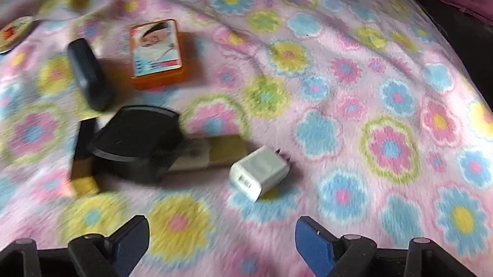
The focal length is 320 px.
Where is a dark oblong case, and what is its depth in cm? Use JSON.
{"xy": [89, 74], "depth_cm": 28.1}
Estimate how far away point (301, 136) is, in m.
0.30
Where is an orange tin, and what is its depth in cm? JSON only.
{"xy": [157, 54], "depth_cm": 32.4}
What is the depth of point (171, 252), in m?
0.21
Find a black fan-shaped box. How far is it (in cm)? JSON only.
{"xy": [136, 142], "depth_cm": 23.8}
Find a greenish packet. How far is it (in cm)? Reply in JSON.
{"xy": [216, 154], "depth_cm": 27.1}
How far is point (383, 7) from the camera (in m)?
0.51
